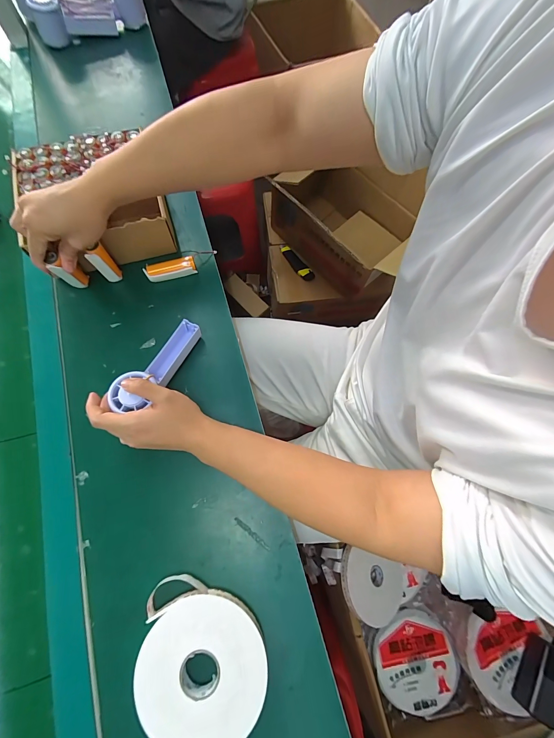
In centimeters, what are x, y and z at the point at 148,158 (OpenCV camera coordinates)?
(-13.8, -22.6, 31.7)

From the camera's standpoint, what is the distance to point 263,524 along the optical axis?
1.234 ft

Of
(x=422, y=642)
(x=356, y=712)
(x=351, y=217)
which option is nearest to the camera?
(x=356, y=712)

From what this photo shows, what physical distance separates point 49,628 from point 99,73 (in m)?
0.917

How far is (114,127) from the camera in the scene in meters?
0.622

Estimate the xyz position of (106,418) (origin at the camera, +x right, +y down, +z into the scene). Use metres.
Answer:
(-0.187, 0.054, 0.322)

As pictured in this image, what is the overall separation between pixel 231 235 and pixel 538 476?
1.114 meters

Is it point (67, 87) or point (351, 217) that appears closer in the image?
point (67, 87)

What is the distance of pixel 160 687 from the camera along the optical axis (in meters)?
0.309

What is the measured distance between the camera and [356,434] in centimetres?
48.6

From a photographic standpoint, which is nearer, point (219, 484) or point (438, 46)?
point (438, 46)

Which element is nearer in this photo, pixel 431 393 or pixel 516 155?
pixel 516 155

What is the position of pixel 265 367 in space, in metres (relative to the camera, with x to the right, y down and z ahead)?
(-0.023, -0.004, 0.548)

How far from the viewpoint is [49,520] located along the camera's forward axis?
14.48 inches

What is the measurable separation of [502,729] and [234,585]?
76.1 cm

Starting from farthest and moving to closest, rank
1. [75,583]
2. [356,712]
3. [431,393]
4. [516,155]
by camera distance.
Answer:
[356,712] > [75,583] > [431,393] > [516,155]

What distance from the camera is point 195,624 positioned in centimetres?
32.6

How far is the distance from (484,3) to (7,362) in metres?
0.615

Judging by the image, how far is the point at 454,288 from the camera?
276 mm

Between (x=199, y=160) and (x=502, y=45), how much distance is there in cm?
27.3

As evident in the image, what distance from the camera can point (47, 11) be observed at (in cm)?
57.4

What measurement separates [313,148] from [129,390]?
13.56 inches

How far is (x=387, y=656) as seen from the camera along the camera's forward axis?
71.7cm
